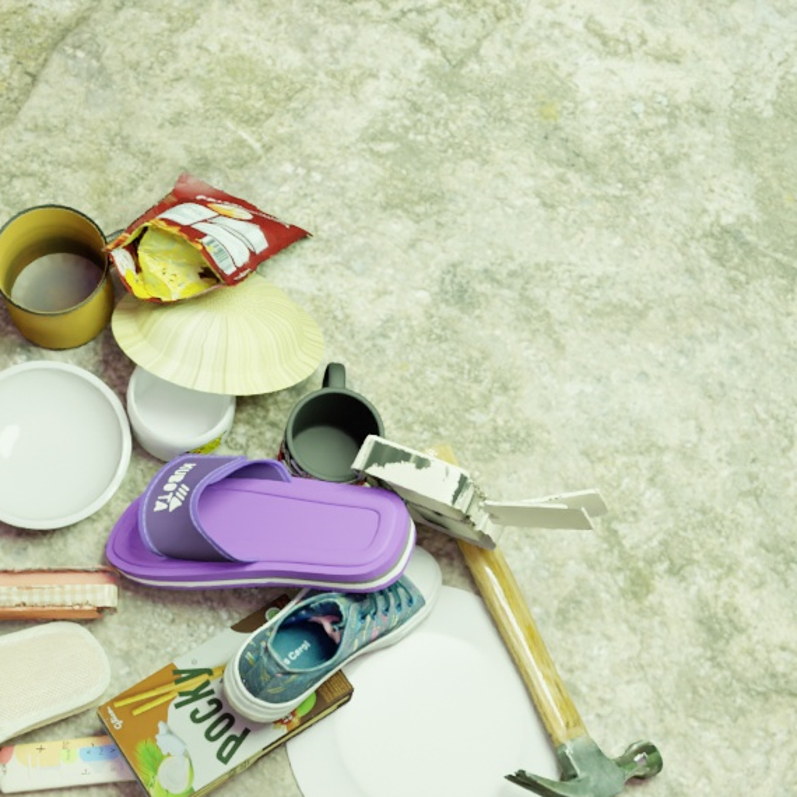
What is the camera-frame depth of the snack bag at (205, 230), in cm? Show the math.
Opposite edges: (105, 249), (308, 233)
Physical size parallel to the image plane ≈ 17.7 cm
Apparent size = √((308 − 105)² + (249 − 233)²) = 204 px
Focal length ≈ 1280 px
Distance from the camera = focal length × physical size ÷ apparent size = 1280 × 17.7 ÷ 204 = 111.1 cm
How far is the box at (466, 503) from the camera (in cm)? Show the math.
Opposite edges: (352, 469), (593, 529)
Physical size parallel to the image plane ≈ 19.7 cm
Apparent size = √((593 − 352)² + (529 − 469)²) = 248 px
Distance from the camera = focal length × physical size ÷ apparent size = 1280 × 19.7 ÷ 248 = 101.7 cm
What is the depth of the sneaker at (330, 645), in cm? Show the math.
Opposite edges: (224, 700), (435, 560)
Physical size parallel to the image plane ≈ 20.5 cm
Apparent size = √((435 − 224)² + (700 − 560)²) = 253 px
Distance from the camera = focal length × physical size ÷ apparent size = 1280 × 20.5 ÷ 253 = 103.7 cm
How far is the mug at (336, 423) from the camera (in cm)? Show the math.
Opposite edges: (344, 367), (291, 471)
Physical size parallel to the image plane ≈ 10.0 cm
Apparent size = √((344 − 291)² + (471 − 367)²) = 117 px
Distance from the camera = focal length × physical size ÷ apparent size = 1280 × 10.0 ÷ 117 = 109.4 cm
